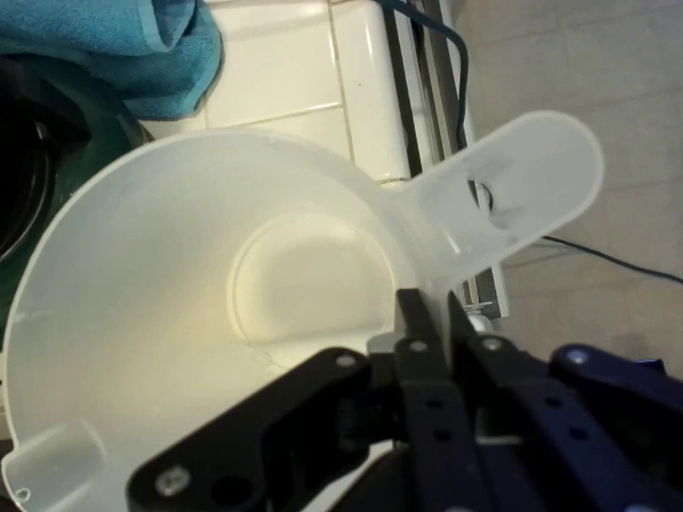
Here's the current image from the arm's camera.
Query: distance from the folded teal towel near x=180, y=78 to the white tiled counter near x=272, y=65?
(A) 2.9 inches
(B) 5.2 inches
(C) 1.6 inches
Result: (A) 2.9 inches
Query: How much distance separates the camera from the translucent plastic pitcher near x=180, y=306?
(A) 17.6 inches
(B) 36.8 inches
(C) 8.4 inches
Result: (C) 8.4 inches
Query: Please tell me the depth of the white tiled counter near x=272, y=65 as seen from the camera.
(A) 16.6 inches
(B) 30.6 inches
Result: (A) 16.6 inches
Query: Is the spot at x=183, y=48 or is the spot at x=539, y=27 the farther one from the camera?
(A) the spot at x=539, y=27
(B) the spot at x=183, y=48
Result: (A) the spot at x=539, y=27
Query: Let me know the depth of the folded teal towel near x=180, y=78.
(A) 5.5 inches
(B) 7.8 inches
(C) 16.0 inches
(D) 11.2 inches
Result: (C) 16.0 inches
